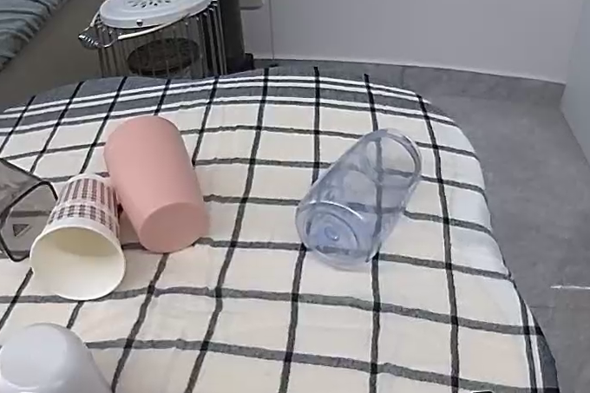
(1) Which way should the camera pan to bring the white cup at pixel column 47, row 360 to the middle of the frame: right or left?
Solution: left
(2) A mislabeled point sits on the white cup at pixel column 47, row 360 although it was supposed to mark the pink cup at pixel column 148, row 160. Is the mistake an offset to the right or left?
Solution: left
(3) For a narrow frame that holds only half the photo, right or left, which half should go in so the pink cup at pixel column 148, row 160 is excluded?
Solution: right
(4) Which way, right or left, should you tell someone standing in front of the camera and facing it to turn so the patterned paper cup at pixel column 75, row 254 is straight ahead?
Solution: right
